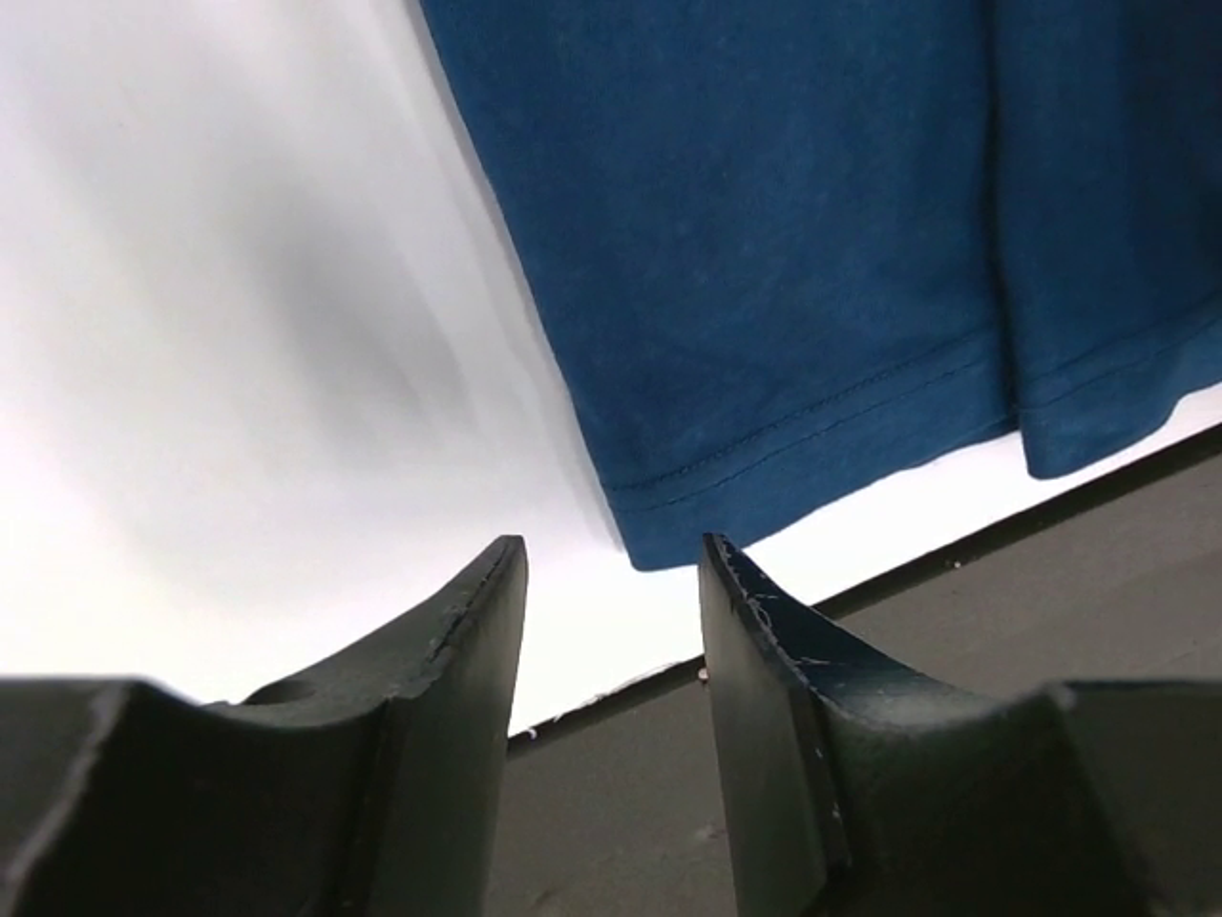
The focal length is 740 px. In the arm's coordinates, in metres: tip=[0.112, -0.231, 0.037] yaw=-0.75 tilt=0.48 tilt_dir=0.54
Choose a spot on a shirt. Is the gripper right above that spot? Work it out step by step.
Shirt: at (766, 230)
Spot straight below the gripper: (587, 489)
Gap right in the image ≈ 0.037 m
Gap up in the image ≈ 0.058 m
Image right, in the arm's axes = (cos(yaw), sin(yaw)) = (cos(-0.75), sin(-0.75)) = (0.732, -0.682)
Image up, in the arm's axes = (-sin(yaw), cos(yaw)) = (0.682, 0.732)
Move = gap right * image right + gap up * image up = 0.037 * (0.732, -0.682) + 0.058 * (0.682, 0.732) = (0.067, 0.017) m
New position = tip + move = (0.112, -0.231) + (0.067, 0.017) = (0.179, -0.214) m
Distance to move = sqrt(0.067^2 + 0.017^2) = 0.069 m
Lined up (within 0.02 m)? 0.069 >= 0.02, so no
